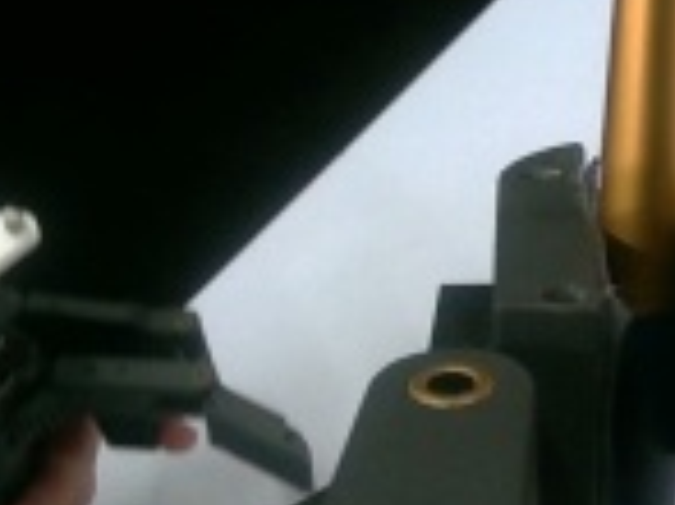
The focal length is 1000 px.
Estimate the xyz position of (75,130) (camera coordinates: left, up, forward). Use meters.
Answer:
(0.248, 0.120, 1.060)

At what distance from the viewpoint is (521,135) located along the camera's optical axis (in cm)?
43.9

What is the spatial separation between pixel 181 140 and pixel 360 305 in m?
0.686

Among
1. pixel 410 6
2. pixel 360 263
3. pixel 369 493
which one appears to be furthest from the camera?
pixel 410 6

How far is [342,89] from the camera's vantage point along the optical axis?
112.9cm

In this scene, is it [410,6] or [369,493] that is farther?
[410,6]

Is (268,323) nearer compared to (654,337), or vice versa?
(654,337)

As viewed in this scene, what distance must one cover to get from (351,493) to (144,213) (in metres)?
1.062

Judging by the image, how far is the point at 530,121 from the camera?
0.441m

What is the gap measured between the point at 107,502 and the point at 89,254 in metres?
0.642

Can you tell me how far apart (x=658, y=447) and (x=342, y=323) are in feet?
1.141

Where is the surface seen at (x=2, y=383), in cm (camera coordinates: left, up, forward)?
(9.7, -3.9, 32.5)

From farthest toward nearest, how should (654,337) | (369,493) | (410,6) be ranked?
(410,6) > (654,337) > (369,493)

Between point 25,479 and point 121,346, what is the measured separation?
0.193 ft

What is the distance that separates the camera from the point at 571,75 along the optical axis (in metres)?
0.440

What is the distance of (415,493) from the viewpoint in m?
0.064

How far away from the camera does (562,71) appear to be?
44.9cm

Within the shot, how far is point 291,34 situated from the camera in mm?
1093

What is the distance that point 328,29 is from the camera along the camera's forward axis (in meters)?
1.104

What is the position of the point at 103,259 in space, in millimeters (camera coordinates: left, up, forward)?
(233, -7, 1109)

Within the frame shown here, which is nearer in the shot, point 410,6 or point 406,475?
point 406,475

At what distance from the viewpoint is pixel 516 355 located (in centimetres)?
8.1

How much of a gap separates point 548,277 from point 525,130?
36.7 cm
